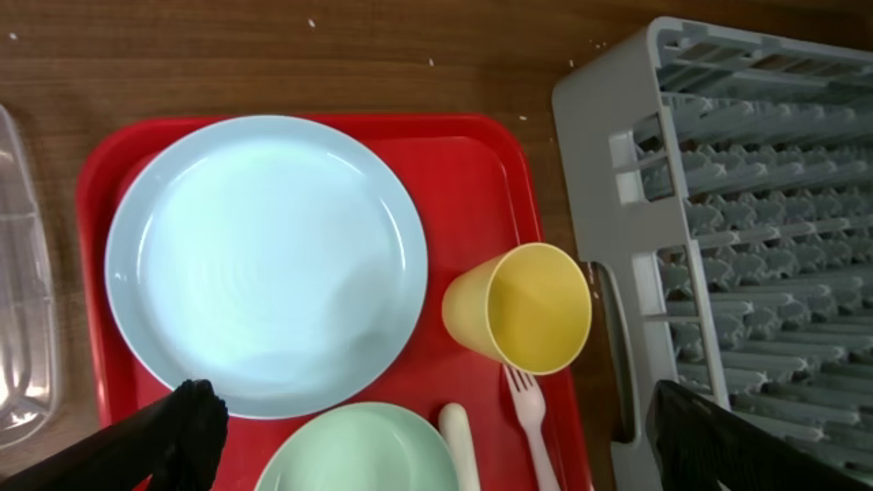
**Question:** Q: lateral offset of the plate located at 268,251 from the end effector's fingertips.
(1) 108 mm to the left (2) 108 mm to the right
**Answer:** (1) 108 mm to the left

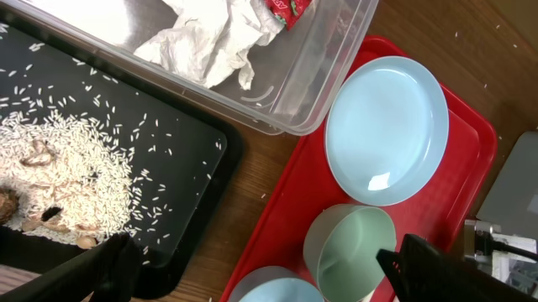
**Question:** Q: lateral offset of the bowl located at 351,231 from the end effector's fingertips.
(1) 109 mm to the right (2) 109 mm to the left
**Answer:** (1) 109 mm to the right

